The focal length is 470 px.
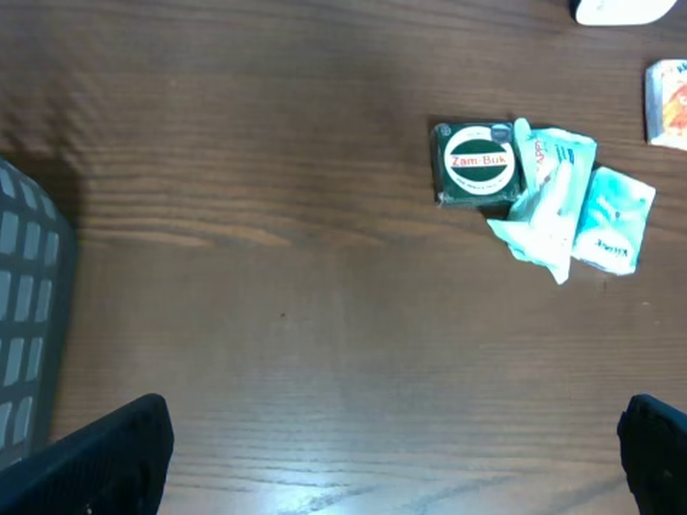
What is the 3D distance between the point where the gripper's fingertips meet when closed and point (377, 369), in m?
0.264

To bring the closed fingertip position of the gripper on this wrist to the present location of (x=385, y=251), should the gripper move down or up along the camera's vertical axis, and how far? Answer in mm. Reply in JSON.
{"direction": "up", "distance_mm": 39}

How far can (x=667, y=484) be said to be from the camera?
0.245 feet

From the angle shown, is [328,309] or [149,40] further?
[149,40]

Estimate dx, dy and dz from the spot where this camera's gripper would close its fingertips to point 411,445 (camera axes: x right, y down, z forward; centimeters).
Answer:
(4.3, 10.7, 24.9)

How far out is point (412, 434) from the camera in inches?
13.60

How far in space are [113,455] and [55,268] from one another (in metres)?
0.294

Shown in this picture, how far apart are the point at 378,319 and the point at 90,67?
0.307 meters

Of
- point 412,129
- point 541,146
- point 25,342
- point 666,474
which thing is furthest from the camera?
point 412,129

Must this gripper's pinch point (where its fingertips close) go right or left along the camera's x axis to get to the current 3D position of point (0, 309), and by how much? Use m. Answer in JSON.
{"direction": "left", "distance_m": 0.193}

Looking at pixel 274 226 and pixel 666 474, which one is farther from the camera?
pixel 274 226

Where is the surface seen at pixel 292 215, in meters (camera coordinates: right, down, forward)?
(-0.039, -0.033, 0.373)

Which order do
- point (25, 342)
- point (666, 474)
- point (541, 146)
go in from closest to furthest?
1. point (666, 474)
2. point (25, 342)
3. point (541, 146)

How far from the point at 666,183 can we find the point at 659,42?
13.8 cm

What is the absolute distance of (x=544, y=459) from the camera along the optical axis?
341mm

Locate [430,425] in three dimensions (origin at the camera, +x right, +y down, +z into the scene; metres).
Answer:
(0.066, 0.127, 0.346)

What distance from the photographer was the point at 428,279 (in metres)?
0.364

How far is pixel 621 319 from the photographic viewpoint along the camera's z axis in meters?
0.358

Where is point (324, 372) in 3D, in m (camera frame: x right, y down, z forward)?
(-0.013, 0.087, 0.353)

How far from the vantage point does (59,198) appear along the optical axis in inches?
14.79

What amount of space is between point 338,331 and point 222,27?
0.888ft

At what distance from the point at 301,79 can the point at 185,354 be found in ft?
0.778

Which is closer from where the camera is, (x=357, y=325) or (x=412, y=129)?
(x=357, y=325)

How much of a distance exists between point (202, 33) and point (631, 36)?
382mm

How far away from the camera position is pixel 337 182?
377 millimetres

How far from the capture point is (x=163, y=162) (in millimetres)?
380

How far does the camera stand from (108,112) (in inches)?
15.25
